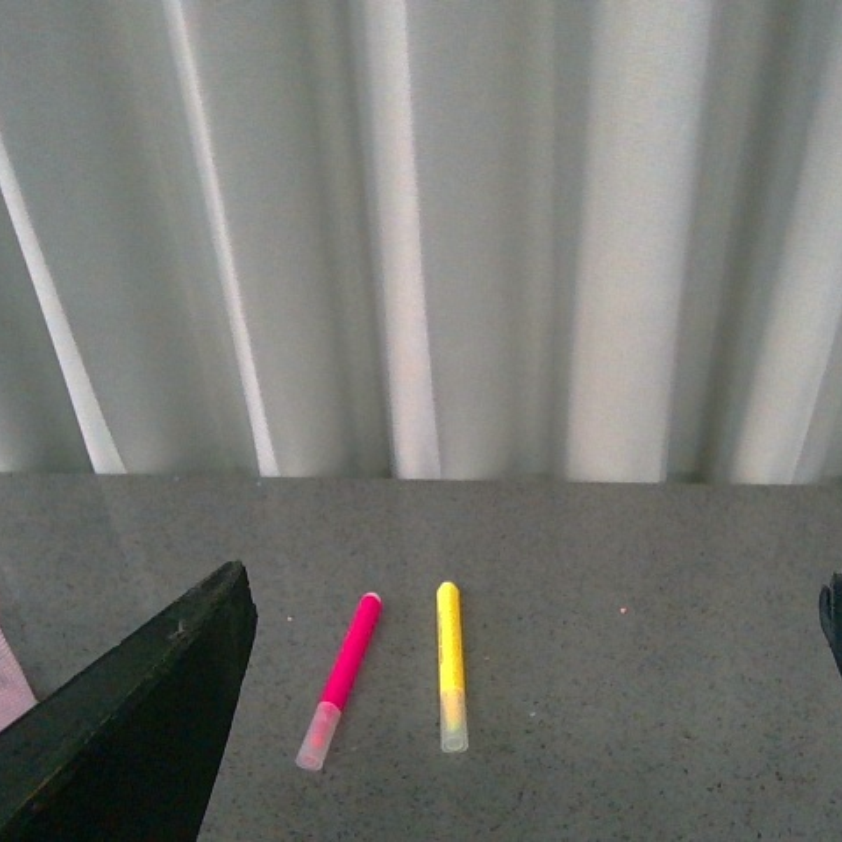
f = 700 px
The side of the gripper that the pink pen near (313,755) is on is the left.
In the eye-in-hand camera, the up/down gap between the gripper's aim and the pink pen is 292 mm down.
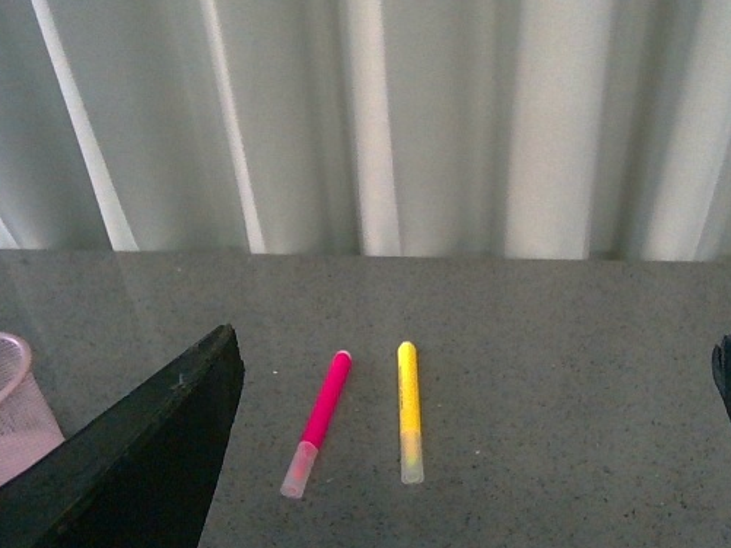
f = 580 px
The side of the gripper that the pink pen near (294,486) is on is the left.
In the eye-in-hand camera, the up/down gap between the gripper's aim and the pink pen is 285 mm down.
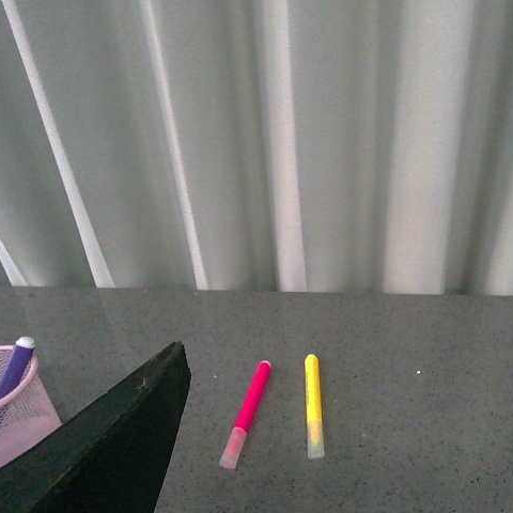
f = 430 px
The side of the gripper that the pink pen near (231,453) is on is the left.
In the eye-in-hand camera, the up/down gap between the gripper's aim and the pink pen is 286 mm down.
